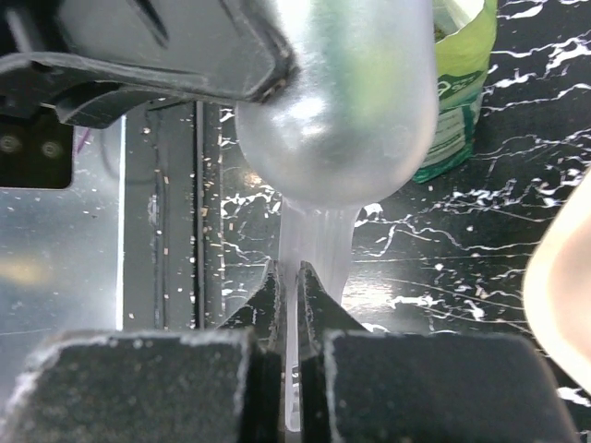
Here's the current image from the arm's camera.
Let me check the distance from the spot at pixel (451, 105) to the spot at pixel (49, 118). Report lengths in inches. 9.3 inches.
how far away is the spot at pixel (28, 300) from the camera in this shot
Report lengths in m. 0.576 metres.
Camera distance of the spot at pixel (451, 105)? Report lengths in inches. 9.5 inches.
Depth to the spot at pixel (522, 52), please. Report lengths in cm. 36.1 centimetres.
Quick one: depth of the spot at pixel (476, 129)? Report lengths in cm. 36.9 centimetres.
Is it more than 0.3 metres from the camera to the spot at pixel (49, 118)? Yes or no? No.
